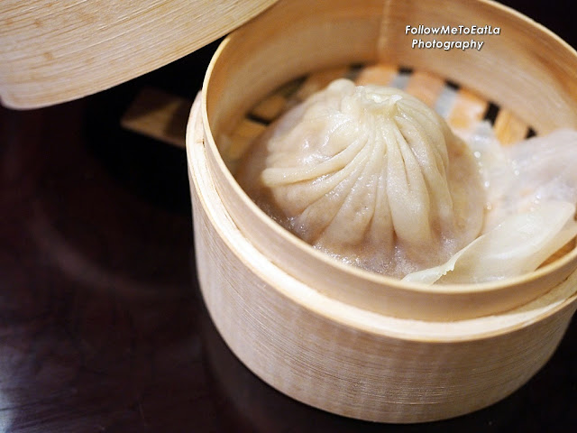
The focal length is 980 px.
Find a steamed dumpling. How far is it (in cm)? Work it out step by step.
Pixel: (369, 179)
Endpoints: (255, 144), (482, 215)
Size in pixels = √((482 - 255)² + (215 - 144)²) = 238 px
True size ≈ 6.3 cm
Depth = focal length × true size / size in pixels = 980 × 6.3 / 238 = 25.9 cm
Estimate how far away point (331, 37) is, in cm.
30.4
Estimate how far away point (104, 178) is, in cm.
31.2
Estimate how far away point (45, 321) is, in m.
0.28
